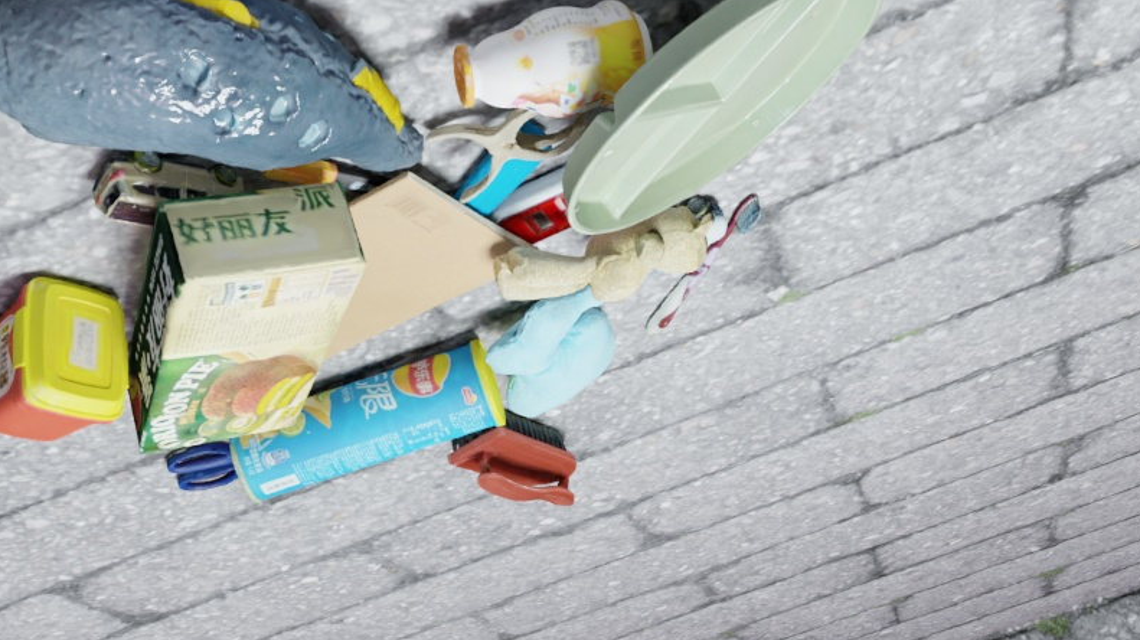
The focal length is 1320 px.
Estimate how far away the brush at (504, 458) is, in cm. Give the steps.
Edges: (449, 455), (573, 495)
True size across the line of sight ≈ 11.9 cm
Size in the image = √((573 − 449)² + (495 − 455)²) = 130 px
Depth = focal length × true size ÷ size in the image = 1320 × 11.9 ÷ 130 = 120.8 cm
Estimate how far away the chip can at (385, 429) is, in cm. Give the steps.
Edges: (236, 471), (497, 380)
True size across the line of sight ≈ 22.0 cm
Size in the image = √((497 − 236)² + (471 − 380)²) = 276 px
Depth = focal length × true size ÷ size in the image = 1320 × 22.0 ÷ 276 = 105.2 cm
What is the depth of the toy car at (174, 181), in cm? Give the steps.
Edges: (102, 213), (233, 170)
True size across the line of sight ≈ 8.3 cm
Size in the image = √((233 − 102)² + (213 − 170)²) = 138 px
Depth = focal length × true size ÷ size in the image = 1320 × 8.3 ÷ 138 = 79.4 cm
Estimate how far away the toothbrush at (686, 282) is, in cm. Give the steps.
Edges: (758, 196), (651, 329)
True size across the line of sight ≈ 13.5 cm
Size in the image = √((758 − 651)² + (329 − 196)²) = 171 px
Depth = focal length × true size ÷ size in the image = 1320 × 13.5 ÷ 171 = 104.2 cm
